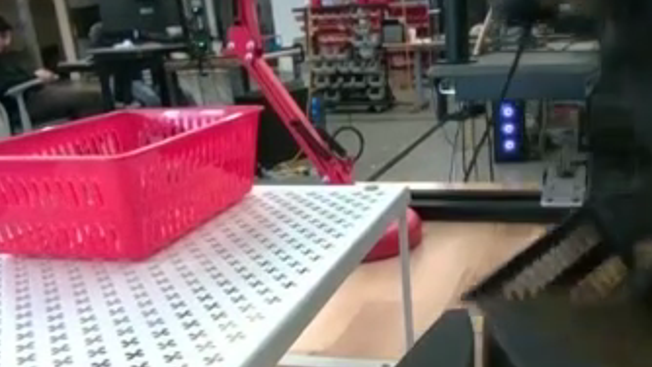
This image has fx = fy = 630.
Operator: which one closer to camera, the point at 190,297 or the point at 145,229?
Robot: point at 190,297
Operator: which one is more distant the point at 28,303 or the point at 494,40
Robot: point at 494,40
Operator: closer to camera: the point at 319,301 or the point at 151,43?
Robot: point at 319,301
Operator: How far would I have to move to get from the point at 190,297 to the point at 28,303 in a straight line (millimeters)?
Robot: 72
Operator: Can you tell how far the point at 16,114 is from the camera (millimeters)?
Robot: 4539
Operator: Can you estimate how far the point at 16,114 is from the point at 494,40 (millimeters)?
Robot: 4062
